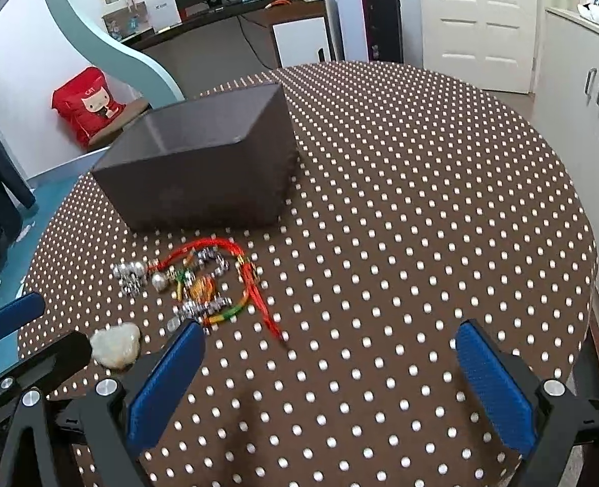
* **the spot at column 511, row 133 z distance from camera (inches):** 9.1
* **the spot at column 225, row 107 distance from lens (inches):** 8.4
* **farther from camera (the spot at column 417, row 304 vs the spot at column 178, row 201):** spot at column 178, row 201
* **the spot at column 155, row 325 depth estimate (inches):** 7.1
